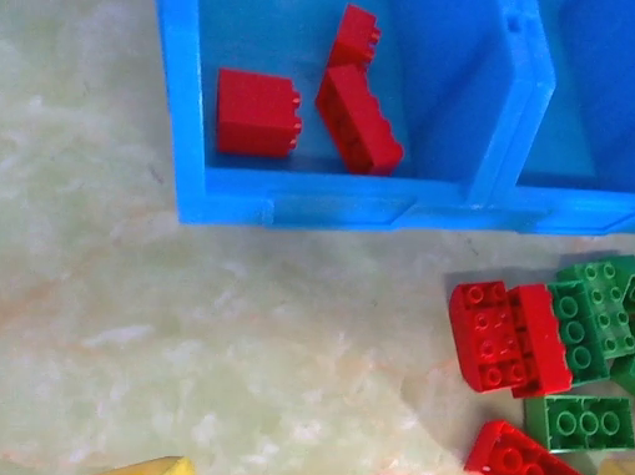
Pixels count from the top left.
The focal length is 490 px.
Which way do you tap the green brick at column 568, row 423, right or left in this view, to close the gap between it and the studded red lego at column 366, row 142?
Left.
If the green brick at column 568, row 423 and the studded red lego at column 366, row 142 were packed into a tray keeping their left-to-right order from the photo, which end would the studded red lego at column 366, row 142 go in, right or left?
Left.
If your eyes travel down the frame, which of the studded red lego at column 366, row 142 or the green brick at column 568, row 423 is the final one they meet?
The green brick.
